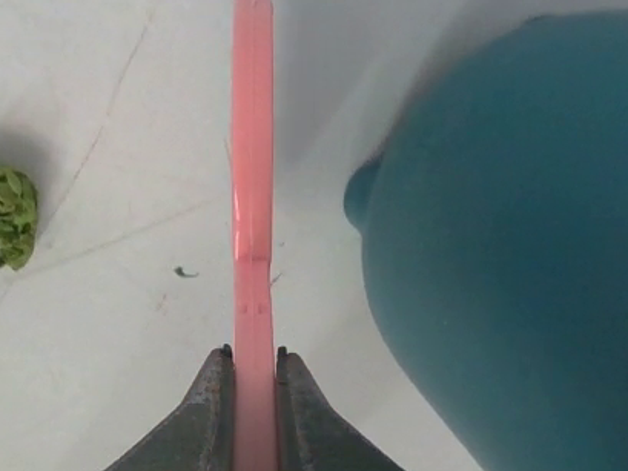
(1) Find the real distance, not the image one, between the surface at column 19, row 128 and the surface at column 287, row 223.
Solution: approximately 13.3 cm
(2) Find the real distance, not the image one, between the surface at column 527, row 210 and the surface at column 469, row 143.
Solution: approximately 4.4 cm
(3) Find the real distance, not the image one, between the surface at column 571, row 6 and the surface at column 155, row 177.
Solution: approximately 22.8 cm
